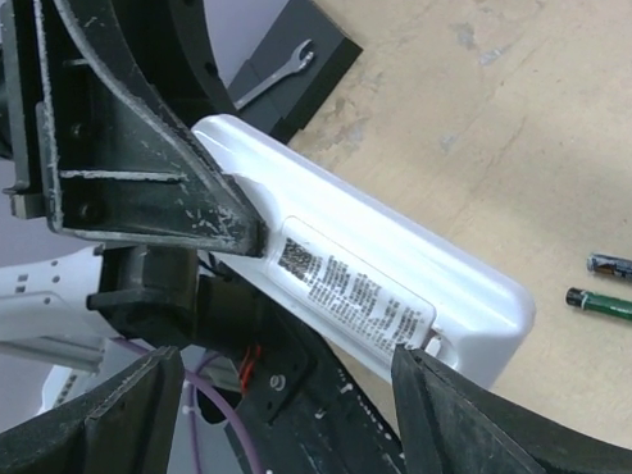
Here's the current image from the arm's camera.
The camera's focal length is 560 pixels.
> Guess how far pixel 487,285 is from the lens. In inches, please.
around 6.1 in
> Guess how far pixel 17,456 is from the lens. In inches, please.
around 2.7 in
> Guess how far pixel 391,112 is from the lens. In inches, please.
around 18.9 in
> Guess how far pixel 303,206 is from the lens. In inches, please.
around 6.9 in
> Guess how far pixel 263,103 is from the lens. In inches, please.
around 23.9 in
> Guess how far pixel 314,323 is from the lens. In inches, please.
around 7.1 in
